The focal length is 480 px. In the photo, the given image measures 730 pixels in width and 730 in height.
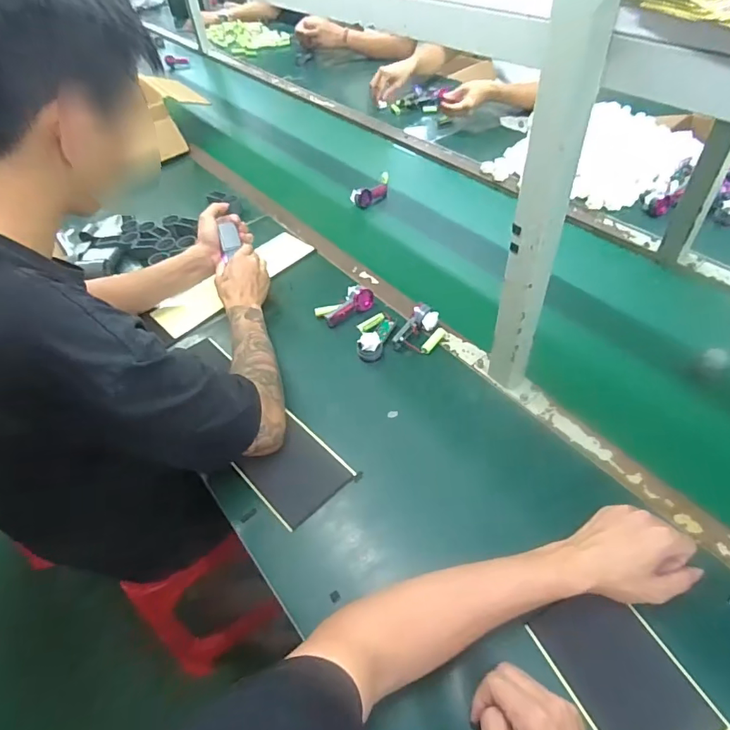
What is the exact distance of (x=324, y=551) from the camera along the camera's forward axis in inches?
23.05

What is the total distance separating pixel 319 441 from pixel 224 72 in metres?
1.83

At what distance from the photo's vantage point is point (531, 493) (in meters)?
0.63

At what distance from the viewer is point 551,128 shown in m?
0.44

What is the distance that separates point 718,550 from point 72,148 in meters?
0.81

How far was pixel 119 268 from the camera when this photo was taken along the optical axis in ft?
3.46

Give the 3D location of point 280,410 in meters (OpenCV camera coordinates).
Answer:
(-0.113, 0.062, 0.649)

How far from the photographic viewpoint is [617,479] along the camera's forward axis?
1.963 ft

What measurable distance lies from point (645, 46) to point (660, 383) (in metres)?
0.62

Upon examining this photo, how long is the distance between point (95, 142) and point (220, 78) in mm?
1653

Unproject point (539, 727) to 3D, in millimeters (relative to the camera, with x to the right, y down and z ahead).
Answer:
(139, 289, 386)

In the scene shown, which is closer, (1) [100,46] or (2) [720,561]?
(1) [100,46]

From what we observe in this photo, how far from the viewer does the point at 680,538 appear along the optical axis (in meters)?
0.50

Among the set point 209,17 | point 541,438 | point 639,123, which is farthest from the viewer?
point 209,17

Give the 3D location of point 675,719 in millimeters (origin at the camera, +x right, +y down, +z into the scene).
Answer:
(277, 316, 431)

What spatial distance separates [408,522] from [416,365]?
0.24 meters

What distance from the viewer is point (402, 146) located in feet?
4.35

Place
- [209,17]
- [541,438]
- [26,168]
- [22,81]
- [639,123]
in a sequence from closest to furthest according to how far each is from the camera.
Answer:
[22,81], [26,168], [541,438], [639,123], [209,17]

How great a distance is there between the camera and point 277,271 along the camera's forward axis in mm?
930

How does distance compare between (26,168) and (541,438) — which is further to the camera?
(541,438)

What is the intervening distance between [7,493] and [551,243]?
680 mm

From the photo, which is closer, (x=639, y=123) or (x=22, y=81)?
(x=22, y=81)

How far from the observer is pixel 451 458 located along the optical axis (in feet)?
2.17
